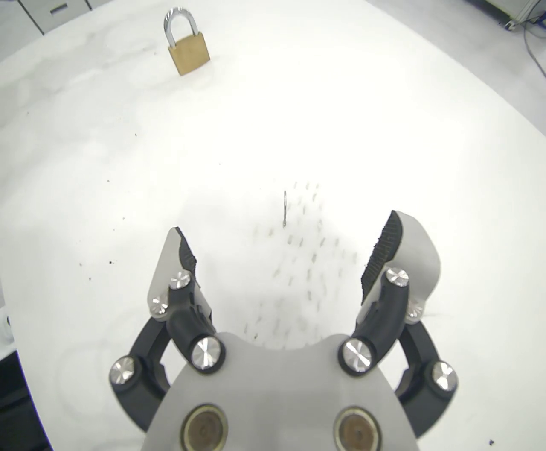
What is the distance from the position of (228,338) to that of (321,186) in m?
0.152

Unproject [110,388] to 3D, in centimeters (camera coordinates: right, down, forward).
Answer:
(-12.0, 12.6, 13.2)

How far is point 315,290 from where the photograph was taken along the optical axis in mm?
156

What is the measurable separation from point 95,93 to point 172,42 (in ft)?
0.407

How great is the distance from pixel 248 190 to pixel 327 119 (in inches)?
4.58

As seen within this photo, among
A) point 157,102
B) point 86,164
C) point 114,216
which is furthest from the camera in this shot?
point 157,102

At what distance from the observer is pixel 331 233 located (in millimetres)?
172

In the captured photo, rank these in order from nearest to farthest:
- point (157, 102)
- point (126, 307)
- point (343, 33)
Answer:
point (126, 307) → point (157, 102) → point (343, 33)

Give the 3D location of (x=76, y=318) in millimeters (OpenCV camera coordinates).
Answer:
(-161, 84, 150)

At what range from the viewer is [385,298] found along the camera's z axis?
72mm

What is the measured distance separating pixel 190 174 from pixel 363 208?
0.537 feet

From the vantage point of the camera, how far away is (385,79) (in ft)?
0.796

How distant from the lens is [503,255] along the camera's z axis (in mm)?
164

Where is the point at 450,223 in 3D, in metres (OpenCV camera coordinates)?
(0.152, 0.008, 0.175)

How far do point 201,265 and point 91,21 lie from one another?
0.485 m

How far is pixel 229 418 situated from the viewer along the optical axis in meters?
0.045

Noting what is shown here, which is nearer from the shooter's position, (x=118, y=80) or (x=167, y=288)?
(x=167, y=288)

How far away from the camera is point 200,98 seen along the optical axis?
23.3 centimetres

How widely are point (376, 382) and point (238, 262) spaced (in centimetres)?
12.6

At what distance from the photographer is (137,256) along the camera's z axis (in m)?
0.167

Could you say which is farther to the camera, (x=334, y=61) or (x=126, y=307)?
(x=334, y=61)

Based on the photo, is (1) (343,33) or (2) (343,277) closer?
(2) (343,277)

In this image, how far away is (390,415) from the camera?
45 mm
